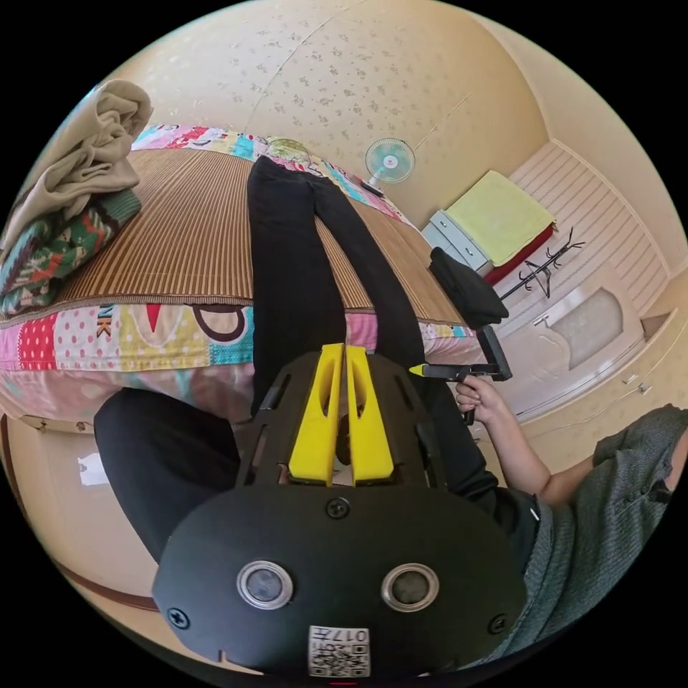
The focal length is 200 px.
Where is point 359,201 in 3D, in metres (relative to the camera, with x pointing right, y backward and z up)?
(0.082, -1.007, 0.881)

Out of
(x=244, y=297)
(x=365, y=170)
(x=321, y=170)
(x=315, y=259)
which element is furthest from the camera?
(x=365, y=170)

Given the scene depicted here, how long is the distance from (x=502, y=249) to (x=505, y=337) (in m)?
1.041

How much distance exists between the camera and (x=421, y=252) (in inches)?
40.80

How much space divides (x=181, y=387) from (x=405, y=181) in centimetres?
244.3

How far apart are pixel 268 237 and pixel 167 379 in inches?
13.21

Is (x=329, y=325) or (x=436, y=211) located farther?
(x=436, y=211)

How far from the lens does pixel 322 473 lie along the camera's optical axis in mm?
60

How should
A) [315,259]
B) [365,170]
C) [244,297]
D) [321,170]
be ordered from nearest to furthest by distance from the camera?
[244,297]
[315,259]
[321,170]
[365,170]

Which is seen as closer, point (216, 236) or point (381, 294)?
point (216, 236)

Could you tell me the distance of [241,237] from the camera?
13.88 inches

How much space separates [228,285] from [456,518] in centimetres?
35.2

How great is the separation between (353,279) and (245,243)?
0.261m

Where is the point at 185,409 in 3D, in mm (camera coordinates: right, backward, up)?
(-261, -260, -95)

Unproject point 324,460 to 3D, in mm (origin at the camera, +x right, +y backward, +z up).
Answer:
(-7, -64, -38)

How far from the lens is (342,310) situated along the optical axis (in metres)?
0.363

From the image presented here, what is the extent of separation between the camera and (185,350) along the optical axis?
221 mm

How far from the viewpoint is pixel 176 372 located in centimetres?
22.2

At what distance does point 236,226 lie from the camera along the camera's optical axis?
1.186 feet

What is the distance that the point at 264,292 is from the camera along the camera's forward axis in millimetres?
303

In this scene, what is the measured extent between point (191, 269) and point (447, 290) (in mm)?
973

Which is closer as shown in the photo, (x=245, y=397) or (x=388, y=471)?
(x=388, y=471)

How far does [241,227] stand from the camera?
0.367 meters
